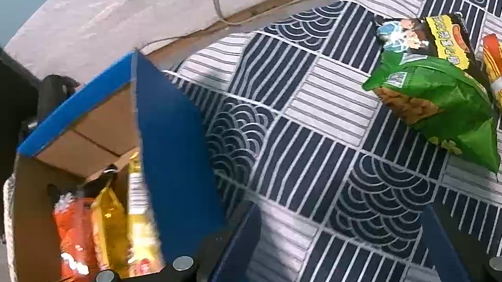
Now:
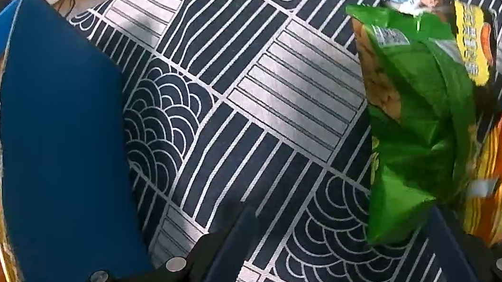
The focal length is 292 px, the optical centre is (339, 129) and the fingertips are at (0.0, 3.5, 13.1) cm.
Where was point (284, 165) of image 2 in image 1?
[328, 152]
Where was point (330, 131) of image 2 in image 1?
[357, 125]
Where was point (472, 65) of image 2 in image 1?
[453, 57]
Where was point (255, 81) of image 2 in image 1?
[301, 100]
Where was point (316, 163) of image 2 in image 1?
[351, 148]
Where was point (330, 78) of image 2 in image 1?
[353, 91]
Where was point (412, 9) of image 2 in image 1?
[399, 35]
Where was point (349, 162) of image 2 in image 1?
[375, 144]
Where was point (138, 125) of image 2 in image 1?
[220, 143]
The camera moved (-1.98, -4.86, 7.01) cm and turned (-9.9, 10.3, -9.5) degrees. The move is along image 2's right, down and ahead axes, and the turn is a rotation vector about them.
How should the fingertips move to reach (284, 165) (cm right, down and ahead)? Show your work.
Match in image 1: (328, 152)
Lens distortion: small
Without the rotation = (328, 152) rotated by (9.9, -10.3, 9.5) degrees = (275, 95)
Parallax in y = 95 − 165 = -70 px
Pixels from centre = 95 − 129 = -34 px
Depth = (focal length × move down − pixels from centre × move ahead) ÷ parallax = (292 × (-4.86) − (-34) × 7.01) ÷ (-70) = (-1419.12 − (-238.34)) ÷ (-70) = -1180.78 ÷ (-70) = 16.9 cm
Right of the camera = (x − centre x) × depth ÷ focal length = (284 − 339) × 16.9 ÷ 292 = -3.2 cm
Down from the camera = (y − centre y) × depth ÷ focal length = (165 − 129) × 16.9 ÷ 292 = 2.1 cm
Offset = (right, down, depth) − fingertips = (-3.2, 2.1, 16.9) − (0.0, 3.5, 13.1) = (-3.2, -1.4, 3.8) cm
Would closing now pinch that exact spot? no
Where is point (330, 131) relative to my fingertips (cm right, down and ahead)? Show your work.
Match in image 1: (357, 125)
Lens distortion: small
Without the rotation = (357, 125) rotated by (9.9, -10.3, 9.5) degrees = (309, 73)
Parallax in y = 73 − 131 = -58 px
Pixels from centre = 73 − 129 = -56 px
Depth = (focal length × move down − pixels from centre × move ahead) ÷ parallax = (292 × (-4.86) − (-56) × 7.01) ÷ (-58) = (-1419.12 − (-392.56)) ÷ (-58) = -1026.56 ÷ (-58) = 17.7 cm
Right of the camera = (x − centre x) × depth ÷ focal length = (330 − 339) × 17.7 ÷ 292 = -0.5 cm
Down from the camera = (y − centre y) × depth ÷ focal length = (131 − 129) × 17.7 ÷ 292 = 0.1 cm
Offset = (right, down, depth) − fingertips = (-0.5, 0.1, 17.7) − (0.0, 3.5, 13.1) = (-0.5, -3.4, 4.6) cm
Would closing now pinch that exact spot? no
